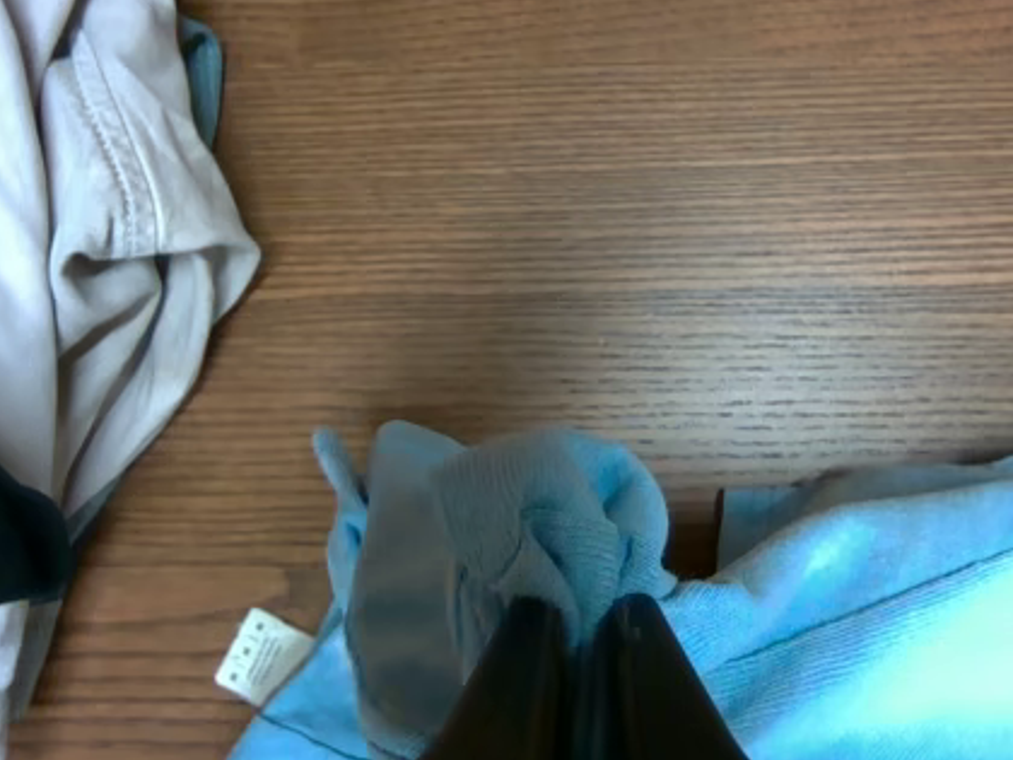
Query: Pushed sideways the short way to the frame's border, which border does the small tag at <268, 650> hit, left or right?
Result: left
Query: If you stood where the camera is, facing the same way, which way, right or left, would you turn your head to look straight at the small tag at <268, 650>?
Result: left
